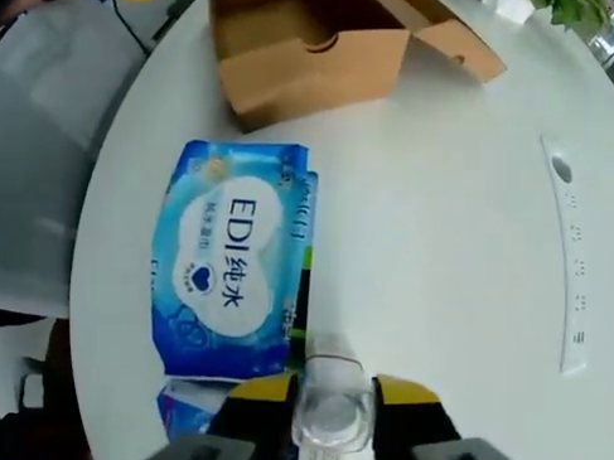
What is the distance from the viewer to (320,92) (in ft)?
0.71

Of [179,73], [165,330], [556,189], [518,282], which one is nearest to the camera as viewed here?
[165,330]

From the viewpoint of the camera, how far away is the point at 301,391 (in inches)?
3.49

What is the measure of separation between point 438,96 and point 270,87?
0.606ft

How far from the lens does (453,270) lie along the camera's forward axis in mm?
195

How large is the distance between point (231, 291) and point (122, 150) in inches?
9.23

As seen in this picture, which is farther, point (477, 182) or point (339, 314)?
point (477, 182)

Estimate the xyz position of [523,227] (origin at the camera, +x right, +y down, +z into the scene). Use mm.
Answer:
(214, -8, 200)

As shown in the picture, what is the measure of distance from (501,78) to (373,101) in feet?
0.72

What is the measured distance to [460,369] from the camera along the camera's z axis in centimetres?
17.2

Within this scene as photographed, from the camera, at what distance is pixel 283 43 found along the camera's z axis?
15.4 cm

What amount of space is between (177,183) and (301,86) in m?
0.13

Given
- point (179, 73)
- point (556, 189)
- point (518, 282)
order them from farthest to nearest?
point (179, 73)
point (556, 189)
point (518, 282)

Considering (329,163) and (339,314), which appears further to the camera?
(329,163)

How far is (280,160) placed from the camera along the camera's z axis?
189 mm

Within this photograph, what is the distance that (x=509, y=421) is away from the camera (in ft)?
0.49

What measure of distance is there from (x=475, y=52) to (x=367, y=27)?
0.11 meters

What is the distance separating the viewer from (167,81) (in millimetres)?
277

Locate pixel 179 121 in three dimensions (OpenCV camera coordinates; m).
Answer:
(-0.142, -0.121, 0.253)

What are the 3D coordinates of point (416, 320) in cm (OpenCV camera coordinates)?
(8.5, 7.1, 18.7)

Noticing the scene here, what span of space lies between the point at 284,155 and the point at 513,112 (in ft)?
0.97

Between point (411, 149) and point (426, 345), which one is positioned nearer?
point (426, 345)

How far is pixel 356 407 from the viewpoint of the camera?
80 millimetres
